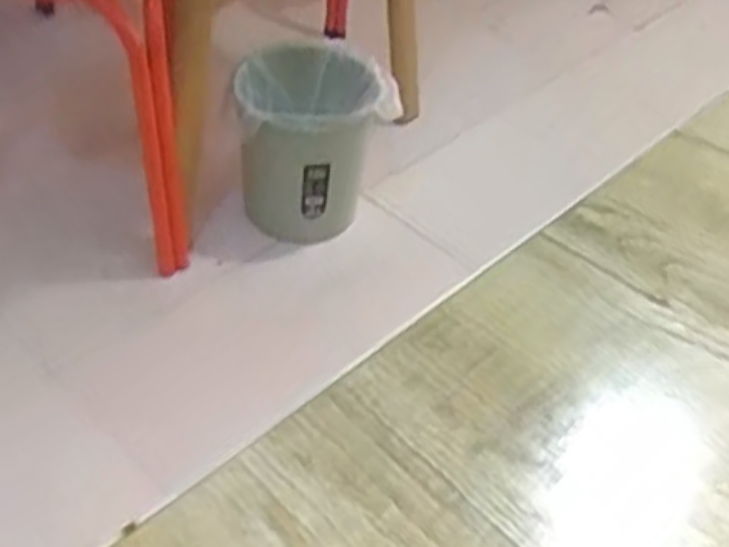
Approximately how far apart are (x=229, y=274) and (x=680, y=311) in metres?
1.129

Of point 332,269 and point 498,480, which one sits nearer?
point 498,480

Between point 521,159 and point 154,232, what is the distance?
0.644 meters

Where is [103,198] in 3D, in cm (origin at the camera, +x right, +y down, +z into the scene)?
(-39.5, -11.3, 144.3)

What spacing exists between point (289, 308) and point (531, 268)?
1128mm

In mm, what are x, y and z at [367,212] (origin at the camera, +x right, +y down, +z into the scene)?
(5, -100, 1580)

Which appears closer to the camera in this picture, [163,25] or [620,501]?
[620,501]

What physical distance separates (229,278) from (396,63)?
48.8 centimetres

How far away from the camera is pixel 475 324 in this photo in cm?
40.9

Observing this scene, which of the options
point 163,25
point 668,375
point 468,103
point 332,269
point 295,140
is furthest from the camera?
point 468,103

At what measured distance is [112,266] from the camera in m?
1.435

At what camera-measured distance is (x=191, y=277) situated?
1484 millimetres

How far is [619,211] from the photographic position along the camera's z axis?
0.469m

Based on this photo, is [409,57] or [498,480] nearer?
[498,480]

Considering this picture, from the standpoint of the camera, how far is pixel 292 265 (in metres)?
1.534

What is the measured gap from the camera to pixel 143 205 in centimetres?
149.0

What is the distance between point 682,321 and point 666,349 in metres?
0.020

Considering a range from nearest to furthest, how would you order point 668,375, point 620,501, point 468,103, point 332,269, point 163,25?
point 620,501 → point 668,375 → point 163,25 → point 332,269 → point 468,103

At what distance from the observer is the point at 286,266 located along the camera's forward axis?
1.531 meters

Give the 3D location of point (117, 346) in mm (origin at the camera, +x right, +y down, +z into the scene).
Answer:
(-368, 109, 1420)

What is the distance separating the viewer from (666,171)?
49.7cm

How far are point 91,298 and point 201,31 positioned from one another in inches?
16.49

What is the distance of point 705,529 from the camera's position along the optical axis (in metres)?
0.346
